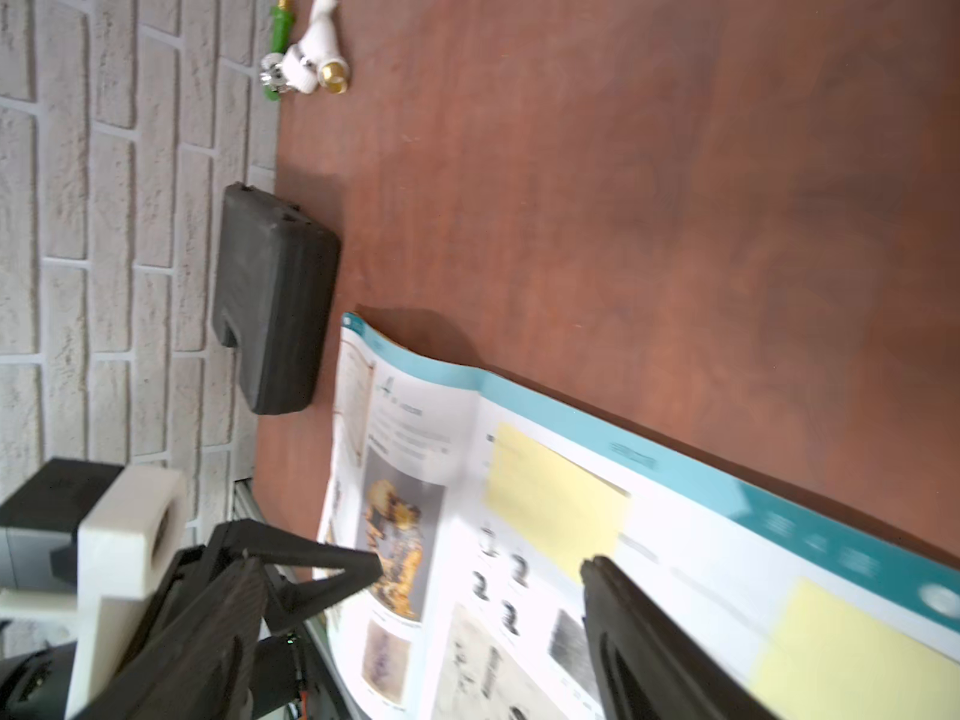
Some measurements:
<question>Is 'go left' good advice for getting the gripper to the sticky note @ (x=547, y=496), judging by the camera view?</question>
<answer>no</answer>
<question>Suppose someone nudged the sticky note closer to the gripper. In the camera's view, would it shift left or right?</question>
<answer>left</answer>
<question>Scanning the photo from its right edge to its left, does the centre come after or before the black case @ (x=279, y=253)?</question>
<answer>before</answer>
